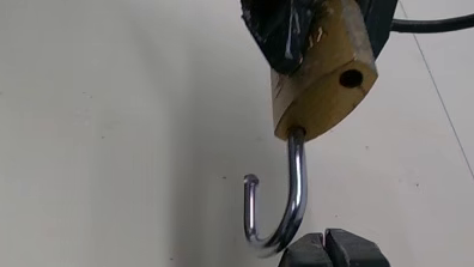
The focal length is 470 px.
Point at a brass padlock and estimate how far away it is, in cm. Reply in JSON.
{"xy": [323, 78], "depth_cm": 8.9}
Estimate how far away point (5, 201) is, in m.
0.188
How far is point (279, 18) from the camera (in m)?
0.090
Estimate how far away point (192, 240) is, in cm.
22.1
